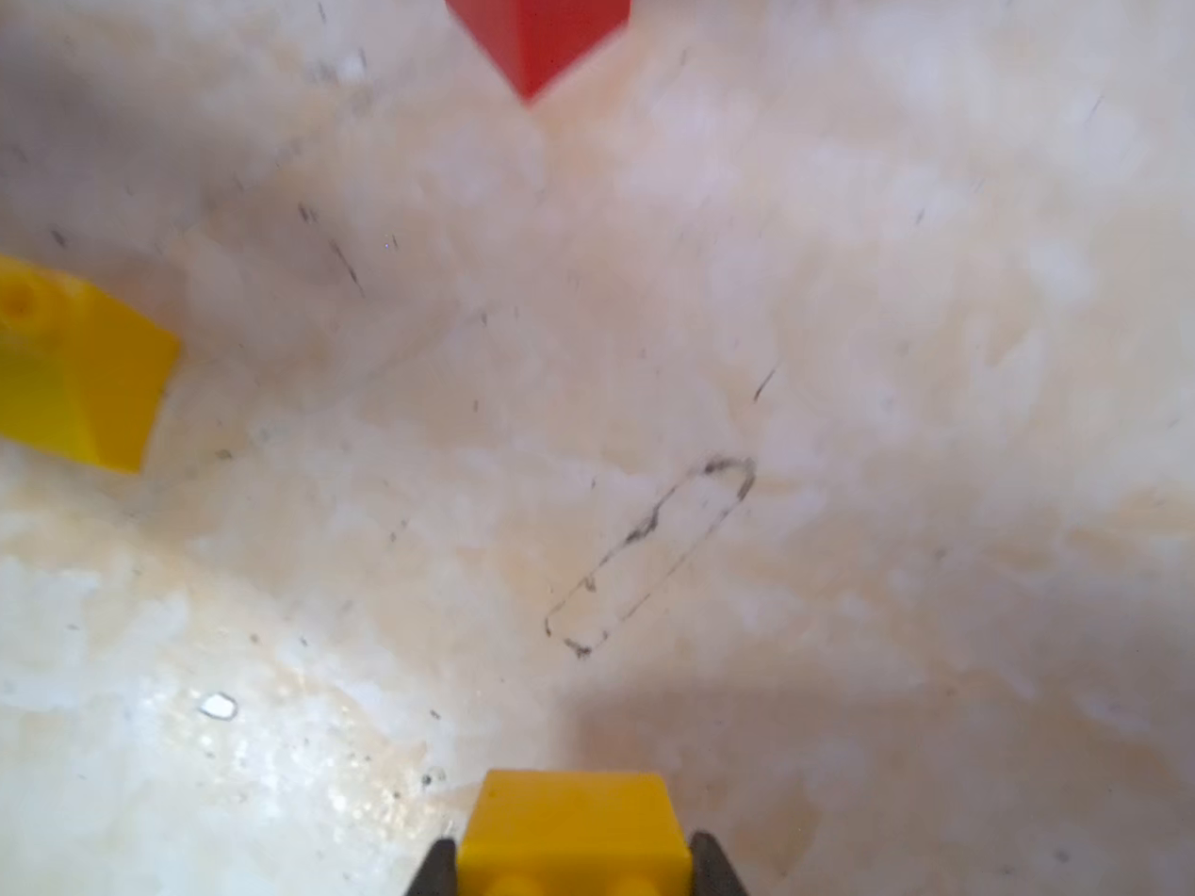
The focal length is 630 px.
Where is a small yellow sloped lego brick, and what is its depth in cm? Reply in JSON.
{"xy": [53, 361], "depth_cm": 12.0}
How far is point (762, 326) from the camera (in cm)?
14.8
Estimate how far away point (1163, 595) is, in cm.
14.1
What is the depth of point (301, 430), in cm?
14.7
